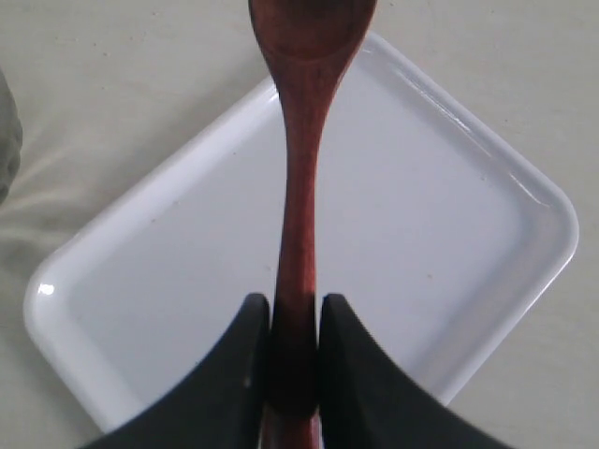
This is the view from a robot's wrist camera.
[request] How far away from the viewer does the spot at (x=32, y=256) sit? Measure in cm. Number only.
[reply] 25.4
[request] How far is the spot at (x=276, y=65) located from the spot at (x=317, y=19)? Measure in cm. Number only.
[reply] 1.8
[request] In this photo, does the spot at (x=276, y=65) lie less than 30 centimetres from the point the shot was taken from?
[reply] Yes
